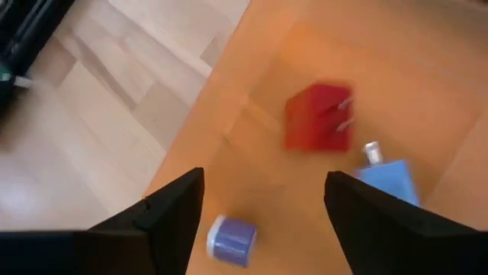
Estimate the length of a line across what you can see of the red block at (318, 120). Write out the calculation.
Real size ≈ 4.7 cm
Opposite edges: (318, 82), (318, 151)
Size in the image = 151 - 82 = 69 px
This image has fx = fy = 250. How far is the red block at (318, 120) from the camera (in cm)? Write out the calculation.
Distance = focal length * real size / size in the image = 250 * 4.7 / 69 = 17.0 cm
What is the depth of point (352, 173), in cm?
20.1
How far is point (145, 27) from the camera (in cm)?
27.3
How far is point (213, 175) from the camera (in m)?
0.236
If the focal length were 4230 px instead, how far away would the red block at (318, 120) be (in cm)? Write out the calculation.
Distance = focal length * real size / size in the image = 4230 * 4.7 / 69 = 288.1 cm
